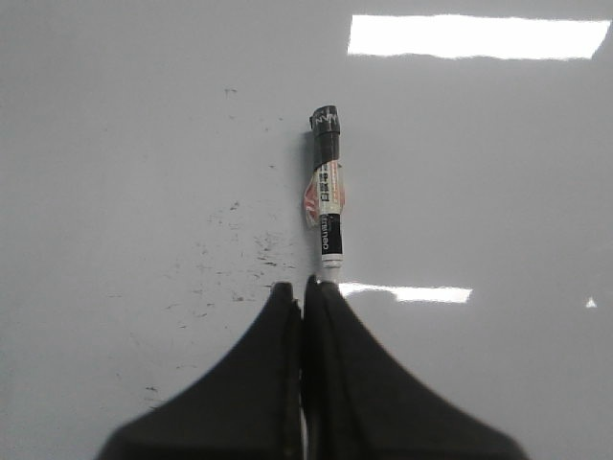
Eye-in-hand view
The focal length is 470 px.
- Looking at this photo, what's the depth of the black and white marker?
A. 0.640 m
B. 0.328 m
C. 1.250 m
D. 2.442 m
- B. 0.328 m
